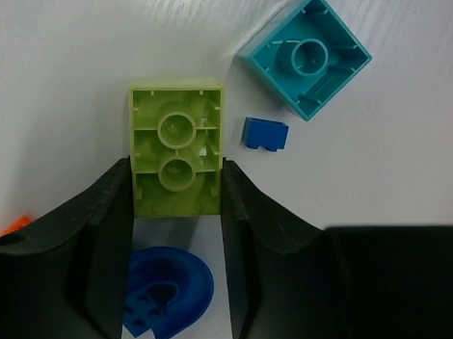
(1) From the viewpoint of someone standing in front of the camera but facing toward the lens, on which side, right or left, does the square teal plastic brick @ (x=306, y=53) sit relative to the lime-green two-stud plastic brick @ (x=177, y=145)?
Solution: left
(2) Hauling the lime-green two-stud plastic brick @ (x=177, y=145) over to the square teal plastic brick @ (x=306, y=53), which side of the lime-green two-stud plastic brick @ (x=177, y=145) is the leading side, left or right?
Solution: right
(3) If pixel rows were numbered from the bottom of the photo upward, which of the tiny dark blue brick @ (x=266, y=133) or the square teal plastic brick @ (x=306, y=53) would sit on a higher-numbered row?
Solution: the square teal plastic brick
(4) Suppose the image is mirrored top-to-bottom; is the lime-green two-stud plastic brick @ (x=177, y=145) then positioned lower in it than the square teal plastic brick @ (x=306, y=53)?
Solution: no
